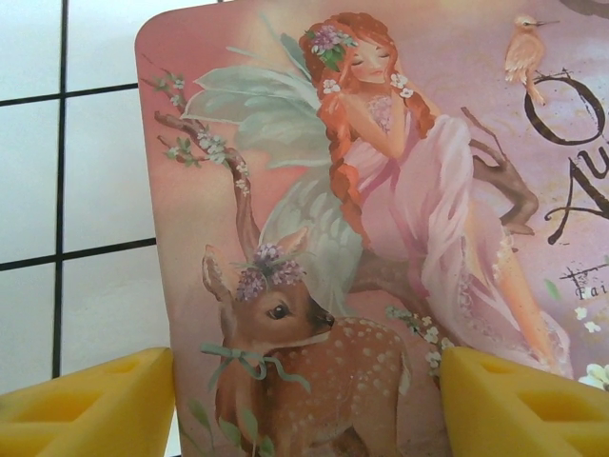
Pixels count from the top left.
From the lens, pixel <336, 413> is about 8.5 cm away.
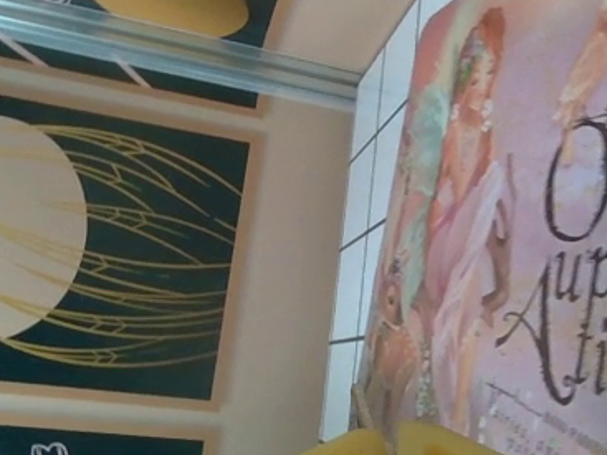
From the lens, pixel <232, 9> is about 72.4 cm away.
